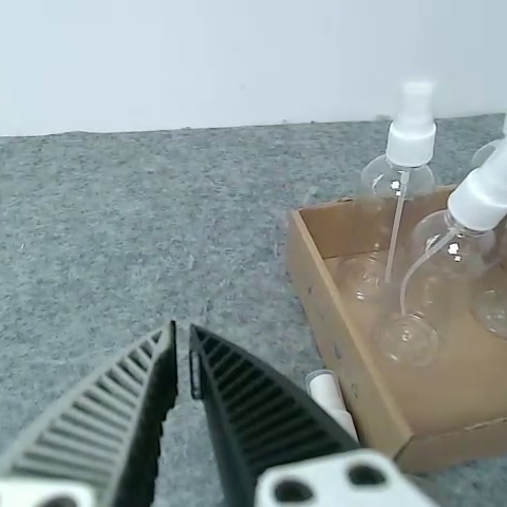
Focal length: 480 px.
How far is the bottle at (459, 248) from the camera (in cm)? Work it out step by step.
Actual size ≈ 4.0 cm
Edges: (417, 224), (491, 266)
Size in pixels = √((491 - 417)² + (266 - 224)²) = 85 px
Depth = focal length · actual size / size in pixels = 480 · 4.0 / 85 = 22.6 cm
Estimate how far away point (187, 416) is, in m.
0.264
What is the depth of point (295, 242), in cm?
30.6
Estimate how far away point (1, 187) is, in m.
0.415
